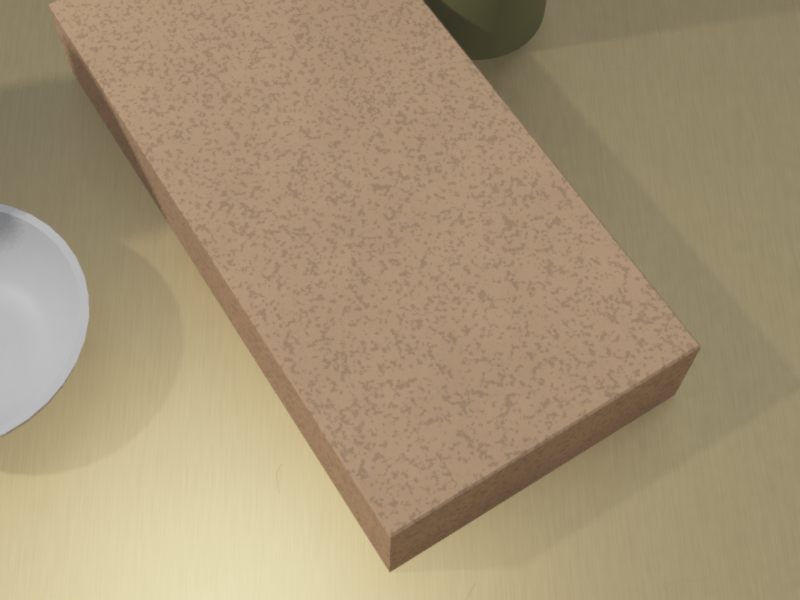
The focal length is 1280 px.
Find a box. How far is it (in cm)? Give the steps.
Location: (382, 245)
Edges: (213, 293), (508, 106)
Apparent span = sqrt((508 - 213)**2 + (293 - 106)**2) = 349 px
Physical span ~ 12.6 cm
Depth = focal length * physical span / apparent span = 1280 * 12.6 / 349 = 46.2 cm
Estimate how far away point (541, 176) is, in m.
0.454
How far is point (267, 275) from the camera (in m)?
0.435
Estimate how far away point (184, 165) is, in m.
0.454
